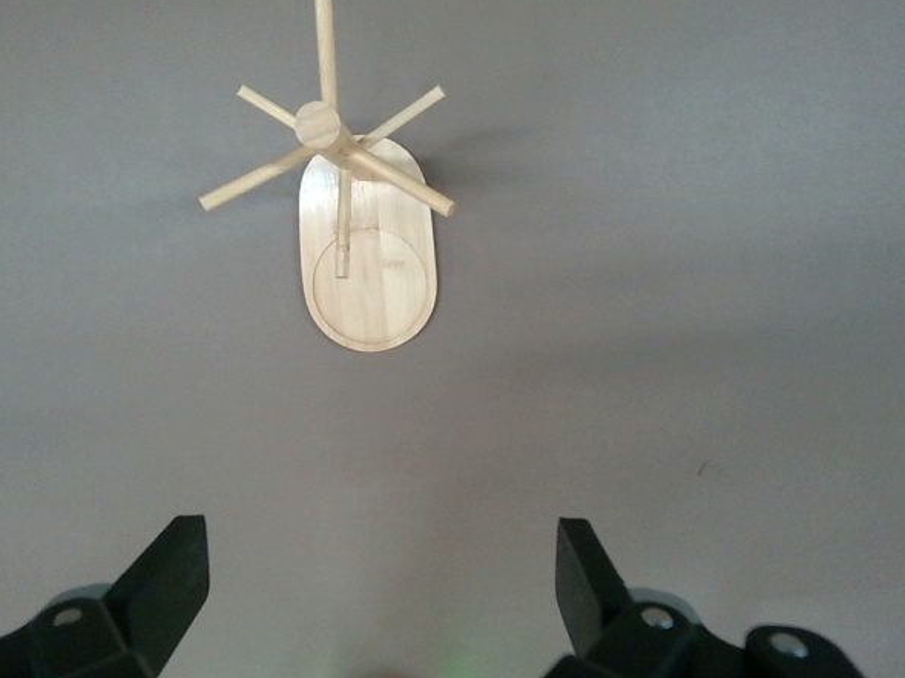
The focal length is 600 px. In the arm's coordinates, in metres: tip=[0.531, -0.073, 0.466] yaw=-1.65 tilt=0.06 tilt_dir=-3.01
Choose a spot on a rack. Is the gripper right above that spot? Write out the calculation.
Rack: at (336, 135)
Where the gripper would land: (404, 325)
Gap right in the picture: about -0.029 m
Gap up in the picture: about 0.142 m
Picture right, in the arm's axes = (cos(yaw), sin(yaw)) = (cos(-1.65), sin(-1.65)) = (-0.079, -0.997)
Picture up, in the arm's axes = (-sin(yaw), cos(yaw)) = (0.997, -0.079)
Move = gap right * picture right + gap up * picture up = -0.029 * (-0.079, -0.997) + 0.142 * (0.997, -0.079) = (0.144, 0.018) m
New position = tip + move = (0.531, -0.073) + (0.144, 0.018) = (0.675, -0.055) m
Length of the move = sqrt(0.144^2 + 0.018^2) = 0.145 m
Lined up (within 0.02 m)? 0.145 >= 0.02, so no
